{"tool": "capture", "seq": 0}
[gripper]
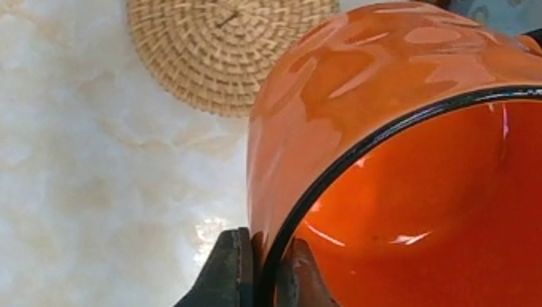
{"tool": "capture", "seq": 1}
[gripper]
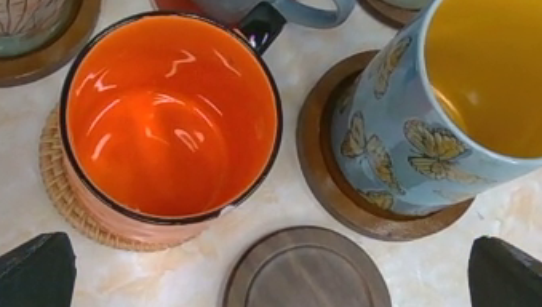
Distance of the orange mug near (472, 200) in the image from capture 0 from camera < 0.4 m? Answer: Yes
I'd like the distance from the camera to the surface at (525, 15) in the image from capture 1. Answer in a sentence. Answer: Its depth is about 0.305 m.
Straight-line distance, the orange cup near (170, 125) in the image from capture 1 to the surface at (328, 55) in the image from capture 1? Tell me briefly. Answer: Best guess: 0.106 m.
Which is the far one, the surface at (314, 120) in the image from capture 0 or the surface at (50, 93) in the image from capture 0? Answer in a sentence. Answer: The surface at (50, 93) in the image from capture 0, it's more distant.
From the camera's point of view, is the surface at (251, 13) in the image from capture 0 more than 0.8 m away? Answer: No
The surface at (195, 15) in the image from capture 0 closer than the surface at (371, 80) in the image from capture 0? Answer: No
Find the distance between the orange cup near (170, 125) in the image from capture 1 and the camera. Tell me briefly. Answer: Somewhere near 0.356 m.
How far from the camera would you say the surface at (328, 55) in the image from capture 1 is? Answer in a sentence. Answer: The surface at (328, 55) in the image from capture 1 sits about 0.402 m away.
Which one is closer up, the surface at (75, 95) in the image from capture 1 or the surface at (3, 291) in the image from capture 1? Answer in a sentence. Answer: The surface at (3, 291) in the image from capture 1 is the nearer one.
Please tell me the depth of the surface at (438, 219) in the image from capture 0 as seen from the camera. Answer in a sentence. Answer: It's roughly 0.201 m from the lens.
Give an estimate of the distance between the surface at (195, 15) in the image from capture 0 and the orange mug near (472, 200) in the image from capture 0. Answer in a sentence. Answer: That's roughly 0.177 m.
